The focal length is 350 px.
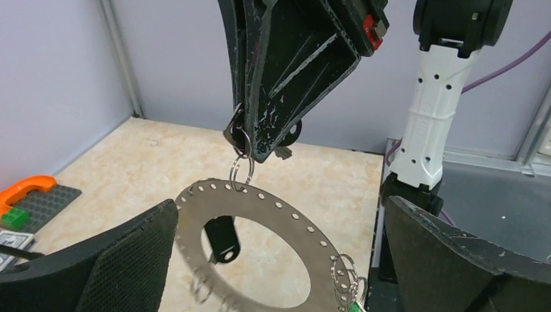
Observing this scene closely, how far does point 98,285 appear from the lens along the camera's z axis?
89 mm

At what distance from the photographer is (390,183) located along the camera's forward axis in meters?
0.511

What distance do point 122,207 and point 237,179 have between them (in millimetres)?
238

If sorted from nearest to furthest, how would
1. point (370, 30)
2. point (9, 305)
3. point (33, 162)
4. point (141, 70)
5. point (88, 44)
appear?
1. point (9, 305)
2. point (370, 30)
3. point (33, 162)
4. point (88, 44)
5. point (141, 70)

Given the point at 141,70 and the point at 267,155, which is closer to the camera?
the point at 267,155

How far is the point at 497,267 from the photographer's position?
0.238 feet

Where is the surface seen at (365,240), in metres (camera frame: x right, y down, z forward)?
(0.158, 0.149, 0.606)

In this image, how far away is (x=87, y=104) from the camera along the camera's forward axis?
88.3 centimetres

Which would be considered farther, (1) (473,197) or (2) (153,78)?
(2) (153,78)

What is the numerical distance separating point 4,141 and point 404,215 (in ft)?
2.729

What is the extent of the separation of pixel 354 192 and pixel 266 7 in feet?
1.974

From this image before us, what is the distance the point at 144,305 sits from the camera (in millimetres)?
114

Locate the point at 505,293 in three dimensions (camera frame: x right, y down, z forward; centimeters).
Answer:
(4.5, 2.7, 6.6)

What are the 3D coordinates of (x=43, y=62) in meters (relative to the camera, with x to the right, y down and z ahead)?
(-0.500, -0.202, 0.754)

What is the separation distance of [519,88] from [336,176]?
41.3 centimetres

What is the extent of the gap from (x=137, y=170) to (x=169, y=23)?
366mm

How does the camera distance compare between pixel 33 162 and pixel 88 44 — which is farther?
pixel 88 44

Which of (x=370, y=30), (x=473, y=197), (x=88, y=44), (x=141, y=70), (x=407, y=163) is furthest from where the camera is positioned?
(x=141, y=70)

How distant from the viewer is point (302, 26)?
0.174 meters

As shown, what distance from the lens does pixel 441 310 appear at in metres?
0.091

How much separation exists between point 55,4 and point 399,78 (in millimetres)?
767

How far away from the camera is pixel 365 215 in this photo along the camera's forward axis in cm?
65.4

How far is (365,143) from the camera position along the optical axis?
87.5 cm
